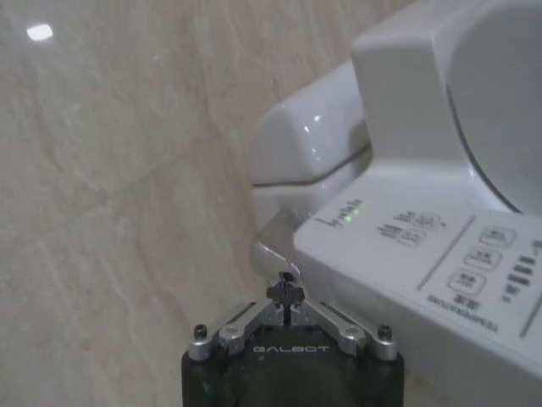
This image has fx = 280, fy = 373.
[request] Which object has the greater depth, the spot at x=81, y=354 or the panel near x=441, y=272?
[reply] spot at x=81, y=354
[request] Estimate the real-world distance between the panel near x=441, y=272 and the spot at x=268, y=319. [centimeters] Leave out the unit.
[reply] 8.6
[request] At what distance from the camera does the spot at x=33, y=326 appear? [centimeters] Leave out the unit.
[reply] 28.9
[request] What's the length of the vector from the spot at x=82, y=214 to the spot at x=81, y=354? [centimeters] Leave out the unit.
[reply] 11.8
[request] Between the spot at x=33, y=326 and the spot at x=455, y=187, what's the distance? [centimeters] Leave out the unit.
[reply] 39.9
